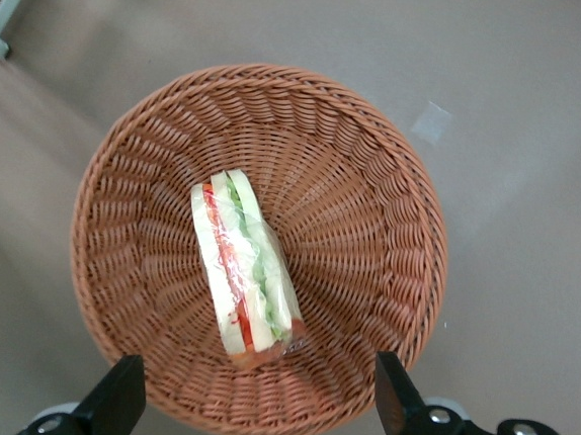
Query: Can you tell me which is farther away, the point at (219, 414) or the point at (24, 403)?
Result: the point at (24, 403)
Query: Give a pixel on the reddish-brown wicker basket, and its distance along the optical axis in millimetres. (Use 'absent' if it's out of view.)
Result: (364, 230), 332 millimeters
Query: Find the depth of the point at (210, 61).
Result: 343 millimeters
